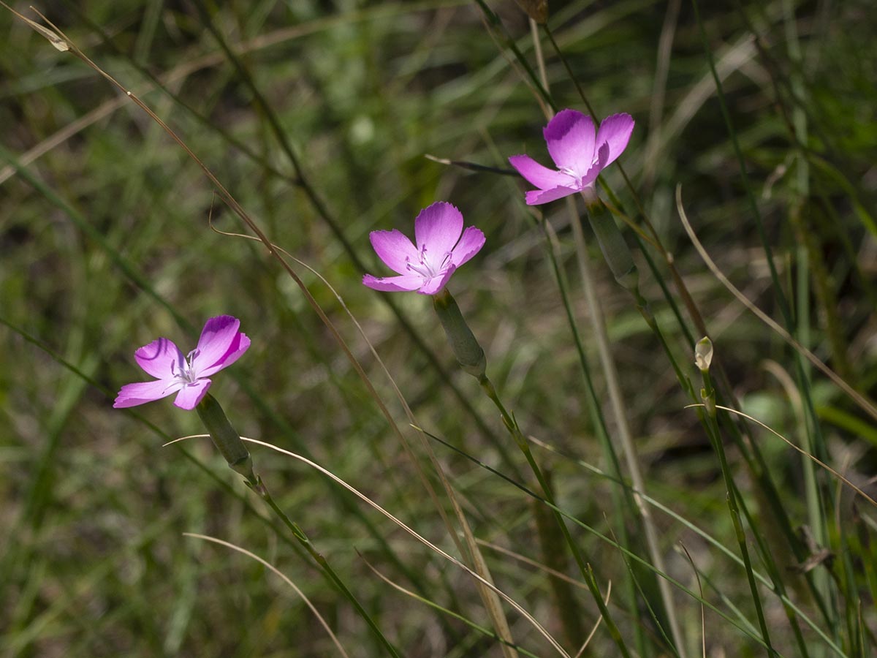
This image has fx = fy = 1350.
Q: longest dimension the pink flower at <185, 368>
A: 0.027 m.
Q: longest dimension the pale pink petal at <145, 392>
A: 0.013 m.
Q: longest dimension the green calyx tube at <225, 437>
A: 0.018 m.
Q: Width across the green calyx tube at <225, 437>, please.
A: 0.004 m.
